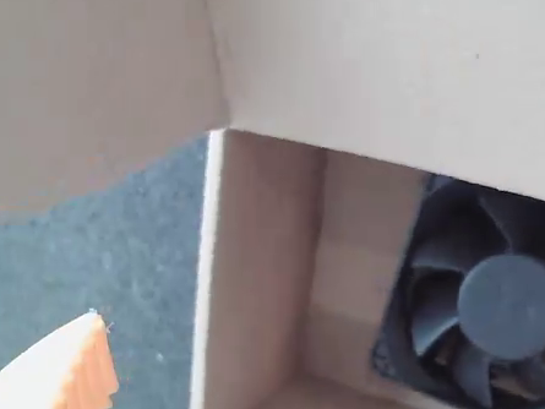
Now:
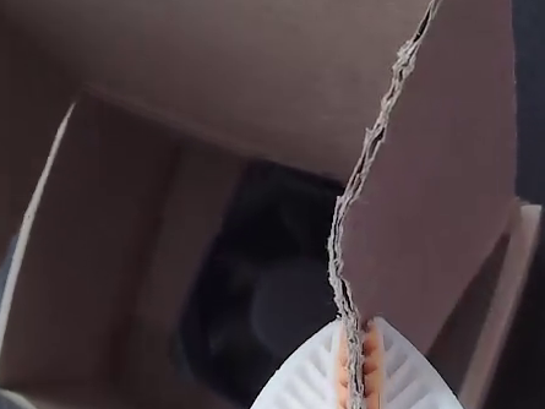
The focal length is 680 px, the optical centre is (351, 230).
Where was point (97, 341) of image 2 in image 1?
[281, 349]
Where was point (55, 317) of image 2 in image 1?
[244, 358]
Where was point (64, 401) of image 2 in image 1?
out of view
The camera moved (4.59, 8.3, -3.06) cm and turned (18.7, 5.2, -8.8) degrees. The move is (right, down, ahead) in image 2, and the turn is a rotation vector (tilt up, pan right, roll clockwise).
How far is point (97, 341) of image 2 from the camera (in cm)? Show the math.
In image 1: (281, 349)
Lens distortion: too large to triangulate
Depth by eye ~ 28.4 cm
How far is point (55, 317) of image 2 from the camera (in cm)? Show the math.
In image 1: (244, 358)
Lens distortion: too large to triangulate
Depth by eye ~ 25.2 cm
